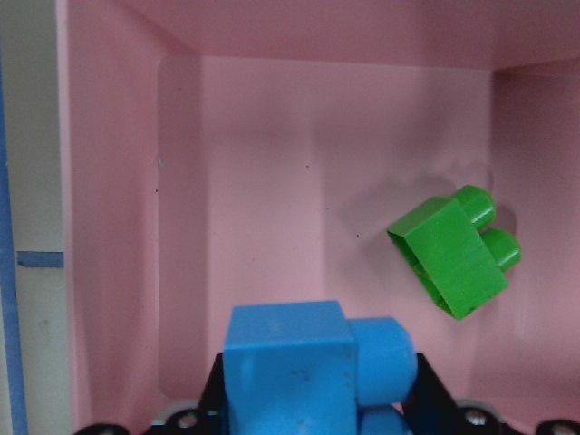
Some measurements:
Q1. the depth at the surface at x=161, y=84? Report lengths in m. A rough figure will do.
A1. 0.25 meters.

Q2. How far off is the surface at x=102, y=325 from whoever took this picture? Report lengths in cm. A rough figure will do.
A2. 19 centimeters.

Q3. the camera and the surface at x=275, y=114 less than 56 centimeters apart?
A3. Yes.

